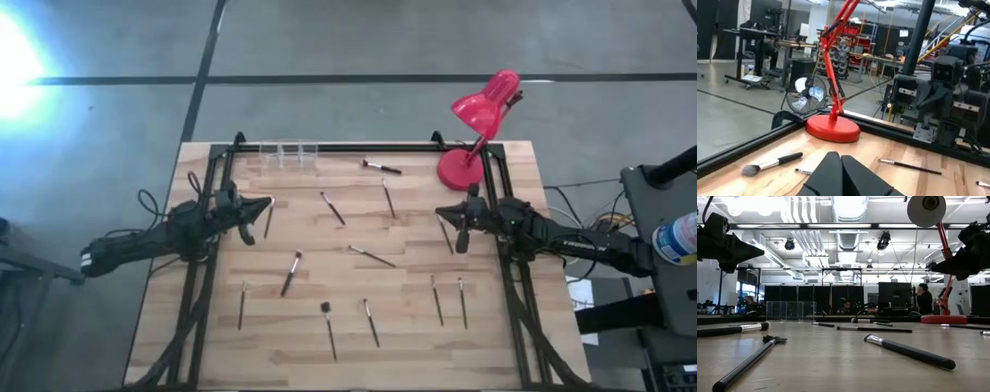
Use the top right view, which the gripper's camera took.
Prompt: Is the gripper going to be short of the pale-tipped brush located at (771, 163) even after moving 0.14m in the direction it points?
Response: Yes

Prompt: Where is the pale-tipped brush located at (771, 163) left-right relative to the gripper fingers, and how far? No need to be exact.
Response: Looks like 9cm to the left.

